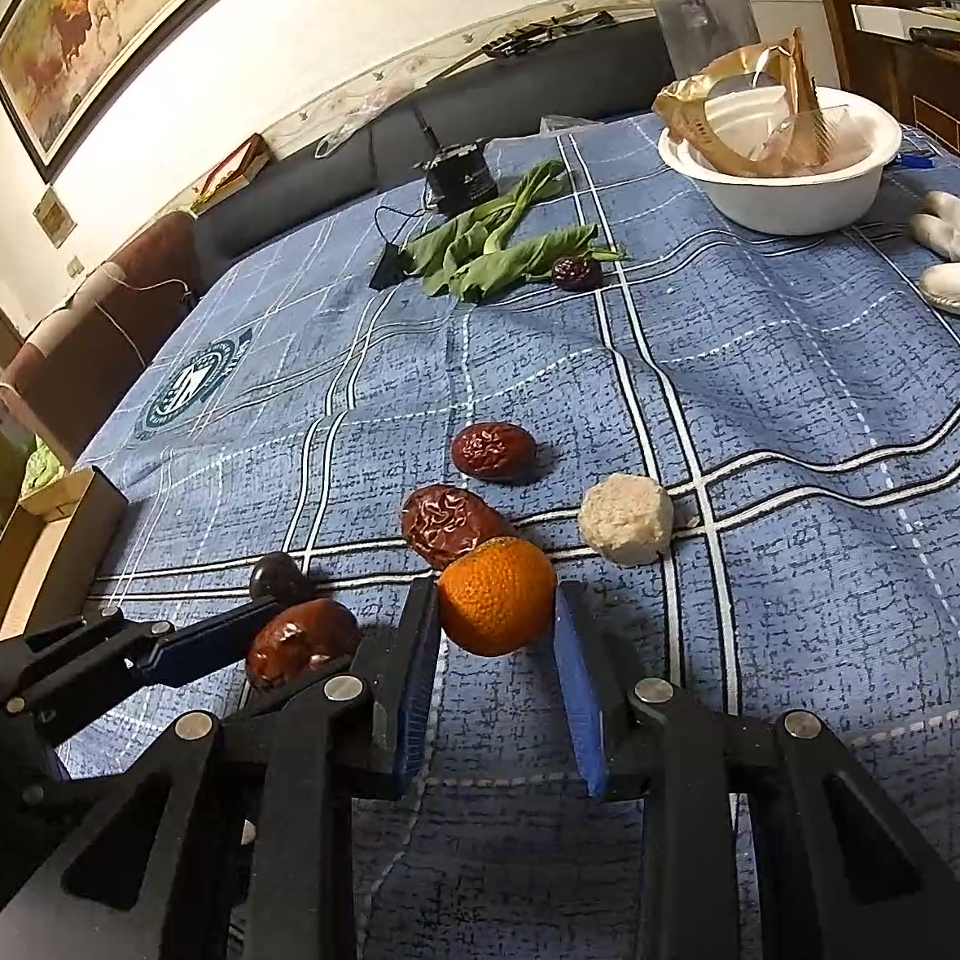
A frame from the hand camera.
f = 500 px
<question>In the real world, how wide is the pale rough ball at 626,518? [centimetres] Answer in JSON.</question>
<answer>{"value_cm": 2.8}</answer>
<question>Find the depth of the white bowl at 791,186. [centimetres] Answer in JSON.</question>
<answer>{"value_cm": 17.1}</answer>
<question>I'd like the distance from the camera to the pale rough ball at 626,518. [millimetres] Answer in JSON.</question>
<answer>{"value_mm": 136}</answer>
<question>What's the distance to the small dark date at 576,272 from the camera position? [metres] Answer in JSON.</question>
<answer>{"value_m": 0.243}</answer>
